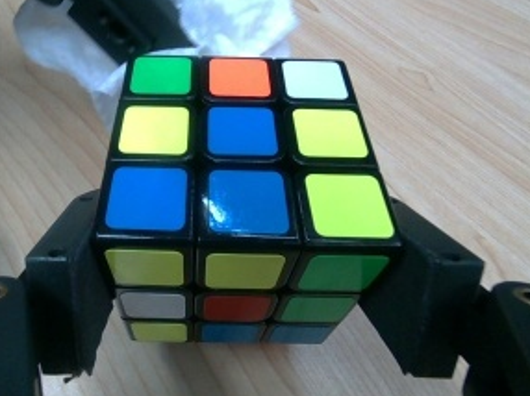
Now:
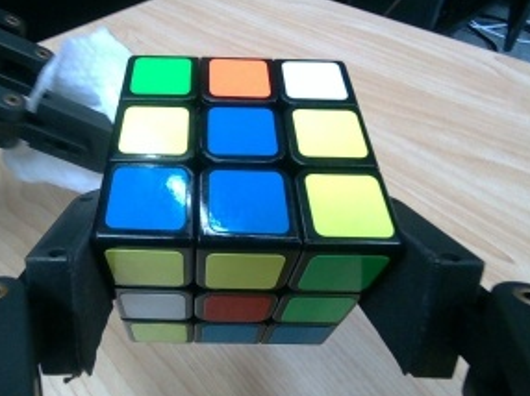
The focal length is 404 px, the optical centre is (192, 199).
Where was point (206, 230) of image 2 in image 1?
moved
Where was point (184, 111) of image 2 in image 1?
moved
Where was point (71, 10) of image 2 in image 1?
out of view
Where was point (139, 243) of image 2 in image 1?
on the gripper
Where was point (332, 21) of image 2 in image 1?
out of view
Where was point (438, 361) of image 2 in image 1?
on the gripper
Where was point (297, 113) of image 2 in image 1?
moved
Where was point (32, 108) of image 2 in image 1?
out of view
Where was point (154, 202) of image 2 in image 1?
moved
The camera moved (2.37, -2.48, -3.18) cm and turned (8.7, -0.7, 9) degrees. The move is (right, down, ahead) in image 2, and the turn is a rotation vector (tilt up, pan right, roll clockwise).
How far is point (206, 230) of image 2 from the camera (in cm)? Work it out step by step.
In image 1: it moved, so can't triangulate
Estimated depth ≈ 6.4 cm
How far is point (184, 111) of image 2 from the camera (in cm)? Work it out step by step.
In image 1: it moved, so can't triangulate
Estimated depth ≈ 7.9 cm
